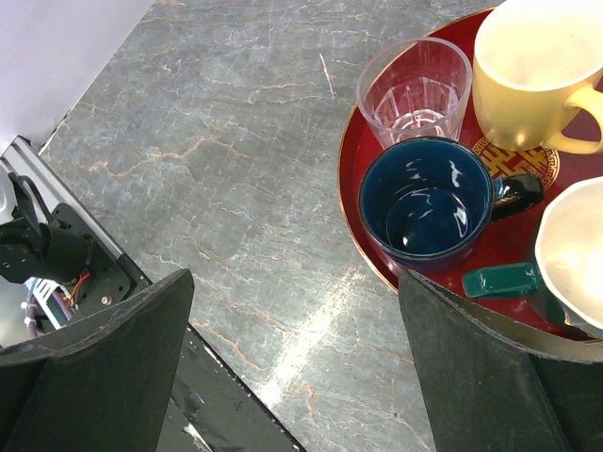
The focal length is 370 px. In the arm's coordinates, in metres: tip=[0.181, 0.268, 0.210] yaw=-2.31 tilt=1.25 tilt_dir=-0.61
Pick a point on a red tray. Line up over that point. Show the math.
Red tray: pixel (505, 242)
Where the gripper would land: (379, 323)
Gap right in the image ≈ 0.108 m
Gap up in the image ≈ 0.058 m
Image right, in the arm's axes = (cos(yaw), sin(yaw)) = (cos(-2.31), sin(-2.31)) = (-0.674, -0.739)
Image up, in the arm's axes = (-sin(yaw), cos(yaw)) = (0.739, -0.674)
Move = gap right × image right + gap up × image up = 0.108 × (-0.674, -0.739) + 0.058 × (0.739, -0.674) = (-0.030, -0.119) m
Goal = tip + move = (0.181, 0.268) + (-0.030, -0.119) = (0.151, 0.149) m
Length of the move = √((-0.030)² + (-0.119)²) = 0.123 m
Already lined up (within 0.02 m)? 0.123 ≥ 0.02, so no
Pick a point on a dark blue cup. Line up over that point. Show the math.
Dark blue cup: pixel (430, 197)
Where the gripper would land: (379, 323)
Gap right in the image ≈ 0.055 m
Gap up in the image ≈ 0.102 m
Image right, in the arm's axes = (cos(yaw), sin(yaw)) = (cos(-2.31), sin(-2.31)) = (-0.674, -0.739)
Image up, in the arm's axes = (-sin(yaw), cos(yaw)) = (0.739, -0.674)
Move = gap right × image right + gap up × image up = 0.055 × (-0.674, -0.739) + 0.102 × (0.739, -0.674) = (0.038, -0.109) m
Goal = tip + move = (0.181, 0.268) + (0.038, -0.109) = (0.219, 0.159) m
Length of the move = √(0.038² + (-0.109)²) = 0.115 m
Already lined up (within 0.02 m)? 0.115 ≥ 0.02, so no
